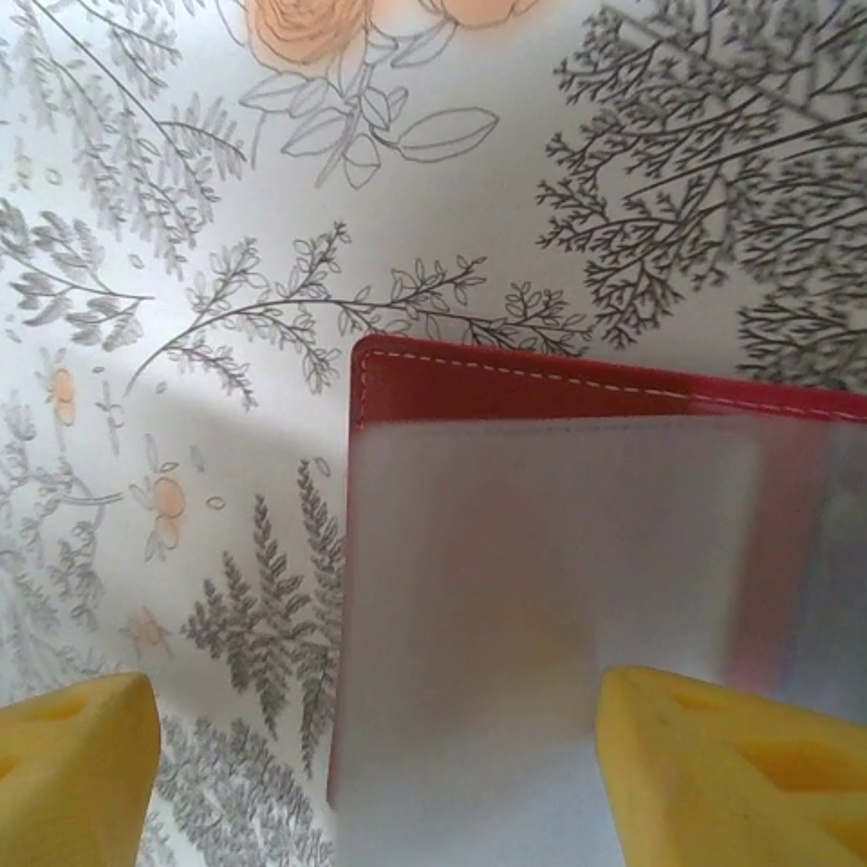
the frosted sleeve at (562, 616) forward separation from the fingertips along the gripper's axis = 1.4 cm
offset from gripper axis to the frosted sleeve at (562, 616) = 2.8 cm right and 0.3 cm up
